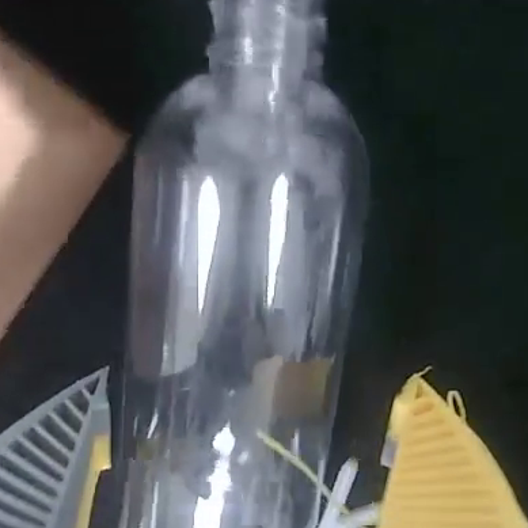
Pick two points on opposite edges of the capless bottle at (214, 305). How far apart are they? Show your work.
Actual span ~ 5.7 cm
Edges: (127, 299), (351, 315)
Apparent span = sqrt((351 - 127)**2 + (315 - 299)**2) = 225 px
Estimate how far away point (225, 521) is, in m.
0.143
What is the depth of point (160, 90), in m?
0.171
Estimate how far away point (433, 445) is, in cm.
12.7
